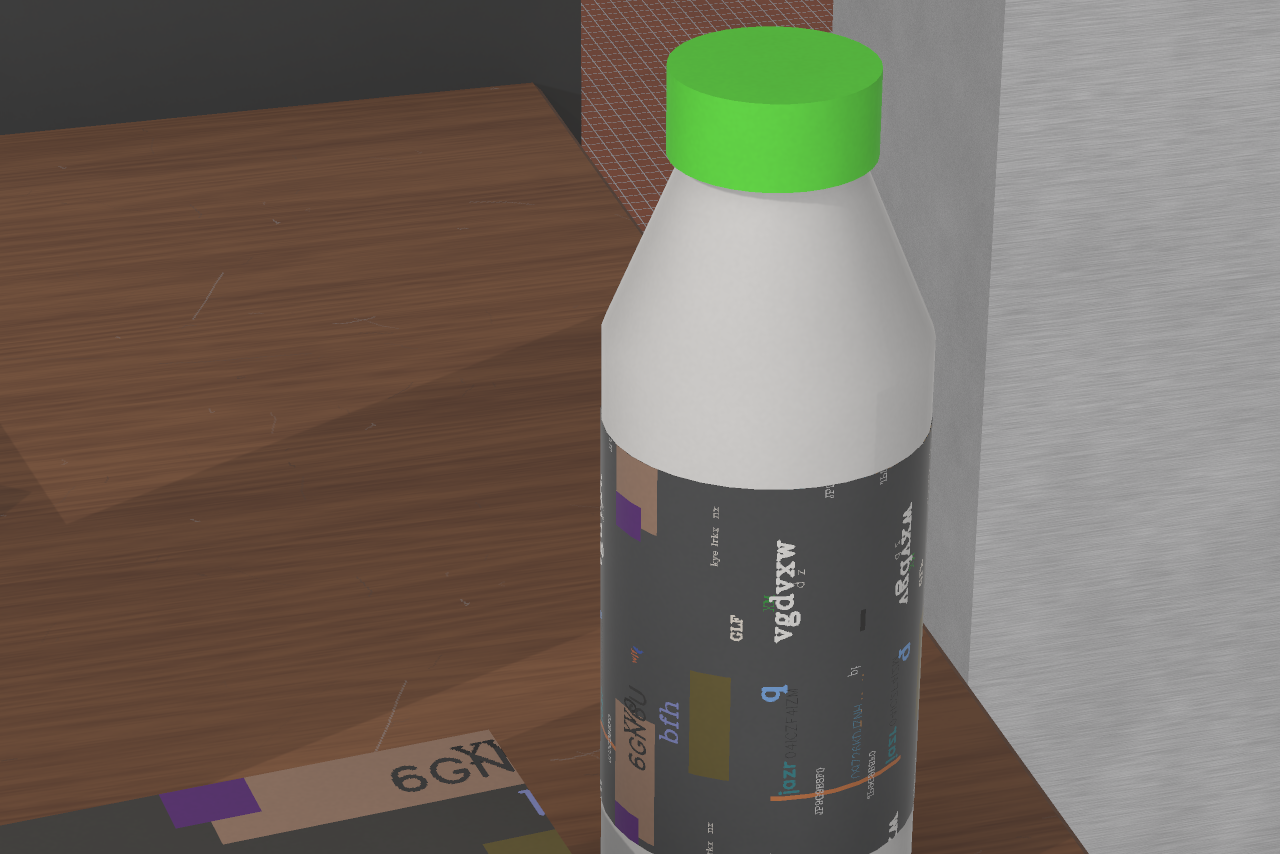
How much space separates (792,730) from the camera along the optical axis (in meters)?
0.52

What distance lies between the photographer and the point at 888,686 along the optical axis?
1.726 ft

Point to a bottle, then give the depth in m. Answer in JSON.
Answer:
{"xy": [764, 471], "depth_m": 0.501}

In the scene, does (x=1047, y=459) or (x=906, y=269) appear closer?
(x=906, y=269)

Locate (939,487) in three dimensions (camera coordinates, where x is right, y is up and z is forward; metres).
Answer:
(0.135, -0.027, 1.621)

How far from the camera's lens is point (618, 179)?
107.45 inches

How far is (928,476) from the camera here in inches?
20.59

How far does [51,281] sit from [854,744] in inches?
11.29

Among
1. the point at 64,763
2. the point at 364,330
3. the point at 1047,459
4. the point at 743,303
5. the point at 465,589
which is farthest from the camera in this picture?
the point at 1047,459

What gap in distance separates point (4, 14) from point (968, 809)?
1.133 feet

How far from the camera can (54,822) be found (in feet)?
1.68

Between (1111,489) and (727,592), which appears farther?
(1111,489)

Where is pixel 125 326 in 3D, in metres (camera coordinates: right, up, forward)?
(-0.105, 0.021, 0.735)

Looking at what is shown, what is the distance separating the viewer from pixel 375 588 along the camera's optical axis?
63.9 centimetres

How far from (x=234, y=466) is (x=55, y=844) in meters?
0.18

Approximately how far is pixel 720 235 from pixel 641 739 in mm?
80

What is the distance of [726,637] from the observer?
51.4cm

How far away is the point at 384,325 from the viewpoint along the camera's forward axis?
0.74 meters
